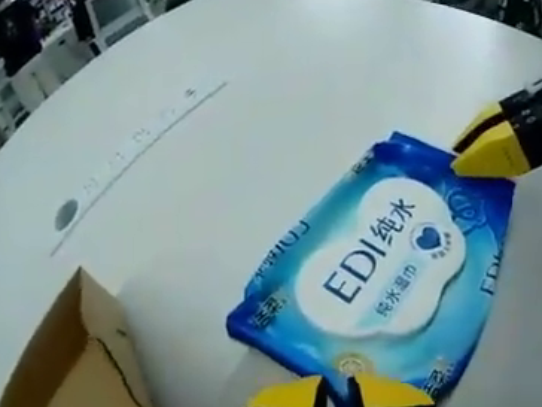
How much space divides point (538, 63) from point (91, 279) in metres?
0.588

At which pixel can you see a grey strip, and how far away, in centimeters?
(136, 143), 35.4 centimeters

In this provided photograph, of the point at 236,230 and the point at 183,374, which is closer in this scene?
the point at 183,374

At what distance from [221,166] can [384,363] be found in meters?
0.216

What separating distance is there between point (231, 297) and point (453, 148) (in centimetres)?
18.1

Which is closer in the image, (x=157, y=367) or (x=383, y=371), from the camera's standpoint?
(x=383, y=371)

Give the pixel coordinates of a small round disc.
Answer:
[66, 213]

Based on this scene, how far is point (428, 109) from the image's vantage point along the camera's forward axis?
27.6cm

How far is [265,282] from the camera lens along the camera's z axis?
0.165 m

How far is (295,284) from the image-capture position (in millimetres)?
165

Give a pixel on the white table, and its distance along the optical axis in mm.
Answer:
[225, 106], 349 mm

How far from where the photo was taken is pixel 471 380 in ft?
0.437

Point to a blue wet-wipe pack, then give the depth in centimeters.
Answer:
(381, 270), 15.7 centimeters

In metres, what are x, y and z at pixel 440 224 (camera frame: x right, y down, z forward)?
(0.099, 0.011, 0.166)

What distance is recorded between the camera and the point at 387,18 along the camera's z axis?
1.442 ft

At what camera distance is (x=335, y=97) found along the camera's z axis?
1.030 ft

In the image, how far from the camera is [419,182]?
18.8 cm

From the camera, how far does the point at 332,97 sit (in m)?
0.315

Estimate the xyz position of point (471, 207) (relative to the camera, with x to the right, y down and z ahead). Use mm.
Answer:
(124, 0, 169)

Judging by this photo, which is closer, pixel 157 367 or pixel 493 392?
pixel 493 392

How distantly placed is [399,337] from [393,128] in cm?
19.6
